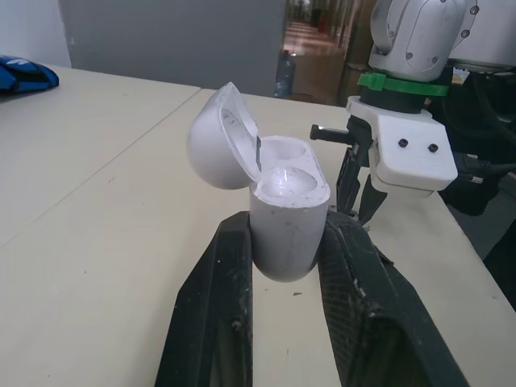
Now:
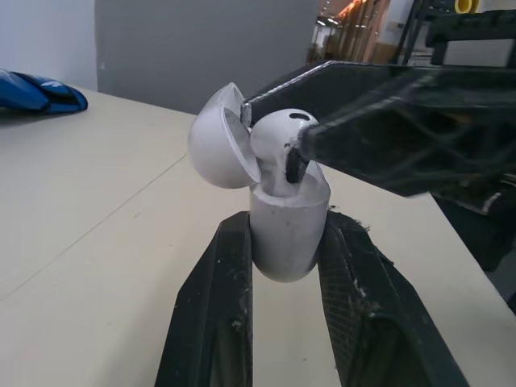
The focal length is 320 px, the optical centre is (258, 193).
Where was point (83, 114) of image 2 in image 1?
[54, 91]
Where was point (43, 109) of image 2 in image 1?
[12, 88]
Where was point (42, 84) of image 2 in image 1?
[7, 62]
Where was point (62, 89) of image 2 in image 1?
[29, 66]
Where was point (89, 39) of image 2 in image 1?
[53, 12]
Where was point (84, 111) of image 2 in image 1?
[55, 88]
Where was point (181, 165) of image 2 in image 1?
[155, 135]
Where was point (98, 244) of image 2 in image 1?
[73, 215]
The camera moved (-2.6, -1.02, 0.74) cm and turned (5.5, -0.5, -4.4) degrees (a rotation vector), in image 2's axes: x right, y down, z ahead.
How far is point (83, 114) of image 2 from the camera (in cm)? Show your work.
In image 1: (54, 91)
Lens distortion: small
Without the rotation = (54, 91) rotated by (-5.5, 0.5, 4.4) degrees = (70, 110)
Disparity in x = 70 − 83 = -13 px
Pixels from centre = 70 − 258 = -188 px
Depth = (focal length × move right − pixels from centre × move ahead) ÷ disparity = (320 × (-2.6) − (-188) × 0.74) ÷ (-13) = (-832 − (-139.12)) ÷ (-13) = -692.88 ÷ (-13) = 53.3 cm
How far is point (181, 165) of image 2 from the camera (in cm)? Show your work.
In image 1: (155, 135)
Lens distortion: small
Without the rotation = (155, 135) rotated by (-5.5, 0.5, 4.4) degrees = (163, 159)
Disparity in x = 163 − 181 = -18 px
Pixels from centre = 163 − 258 = -95 px
Depth = (focal length × move right − pixels from centre × move ahead) ÷ disparity = (320 × (-2.6) − (-95) × 0.74) ÷ (-18) = (-832 − (-70.3)) ÷ (-18) = -761.7 ÷ (-18) = 42.3 cm
